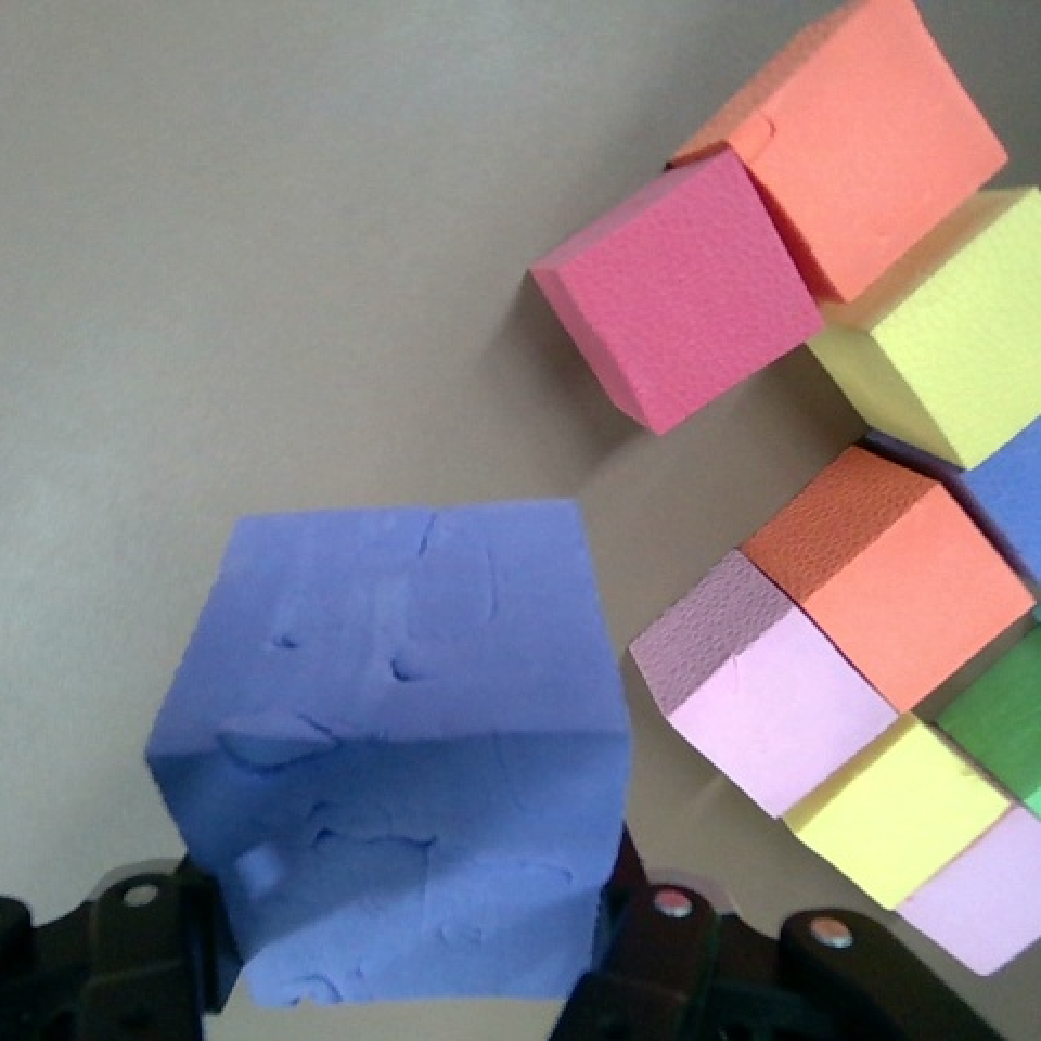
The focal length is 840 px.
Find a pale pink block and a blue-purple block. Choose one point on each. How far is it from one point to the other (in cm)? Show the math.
Pale pink block: at (747, 682), depth ≈ 28.7 cm
Blue-purple block: at (391, 738), depth ≈ 10.6 cm
Offset across the image ≈ 10.6 cm
Depth offset = 28.7 - 10.6 = 18.1 cm
Distance = √(offset across the image² + depth offset²) = √(10.6² + 18.1²) = 21.0 cm
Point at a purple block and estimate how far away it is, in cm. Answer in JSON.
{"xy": [1018, 879], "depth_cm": 32.4}
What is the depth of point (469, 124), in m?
0.278
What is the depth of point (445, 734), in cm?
10.6
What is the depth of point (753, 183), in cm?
23.8
